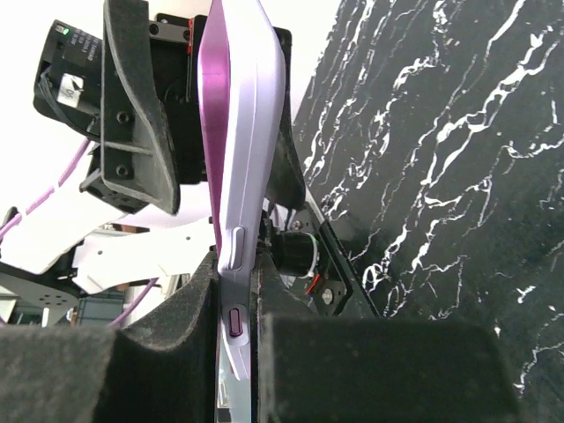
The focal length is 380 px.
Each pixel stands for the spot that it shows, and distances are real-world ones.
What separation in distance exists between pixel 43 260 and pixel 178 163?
0.954ft

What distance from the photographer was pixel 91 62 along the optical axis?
0.258 metres

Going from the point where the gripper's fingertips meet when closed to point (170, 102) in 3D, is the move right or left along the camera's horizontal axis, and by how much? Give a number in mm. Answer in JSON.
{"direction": "left", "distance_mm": 49}

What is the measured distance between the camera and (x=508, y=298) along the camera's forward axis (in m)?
0.282

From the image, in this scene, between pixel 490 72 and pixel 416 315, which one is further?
pixel 416 315

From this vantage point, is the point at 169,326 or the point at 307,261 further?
the point at 307,261

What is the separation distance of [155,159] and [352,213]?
0.336m

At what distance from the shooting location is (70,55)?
251 millimetres

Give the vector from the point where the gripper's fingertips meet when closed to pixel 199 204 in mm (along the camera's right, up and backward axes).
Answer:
(-162, 33, -668)

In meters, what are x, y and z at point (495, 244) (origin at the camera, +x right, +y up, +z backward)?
(0.162, -0.025, -0.299)

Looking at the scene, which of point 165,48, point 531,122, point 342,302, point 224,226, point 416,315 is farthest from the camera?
point 342,302

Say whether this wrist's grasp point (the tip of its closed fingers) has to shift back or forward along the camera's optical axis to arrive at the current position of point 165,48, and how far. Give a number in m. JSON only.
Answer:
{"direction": "forward", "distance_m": 0.067}

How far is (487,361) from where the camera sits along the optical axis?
3.4cm

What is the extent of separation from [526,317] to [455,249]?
0.078 metres

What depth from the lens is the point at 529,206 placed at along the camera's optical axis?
0.918ft

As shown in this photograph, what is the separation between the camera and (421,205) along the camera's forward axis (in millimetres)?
378

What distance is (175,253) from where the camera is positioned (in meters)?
0.478

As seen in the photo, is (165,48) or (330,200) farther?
(330,200)

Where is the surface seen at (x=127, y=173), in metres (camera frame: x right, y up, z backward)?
(-0.086, 0.021, -0.206)

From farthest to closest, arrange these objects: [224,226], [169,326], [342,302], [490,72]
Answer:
[342,302] > [490,72] > [224,226] > [169,326]

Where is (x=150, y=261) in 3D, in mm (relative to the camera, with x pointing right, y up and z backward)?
(-167, -63, -474)

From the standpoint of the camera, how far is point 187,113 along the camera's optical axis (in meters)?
0.227

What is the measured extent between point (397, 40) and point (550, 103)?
0.223 m

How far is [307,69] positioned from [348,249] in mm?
363

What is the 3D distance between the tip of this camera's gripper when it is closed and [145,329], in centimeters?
7.7

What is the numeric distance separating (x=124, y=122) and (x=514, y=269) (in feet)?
0.915

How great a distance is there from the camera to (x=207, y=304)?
0.093 metres
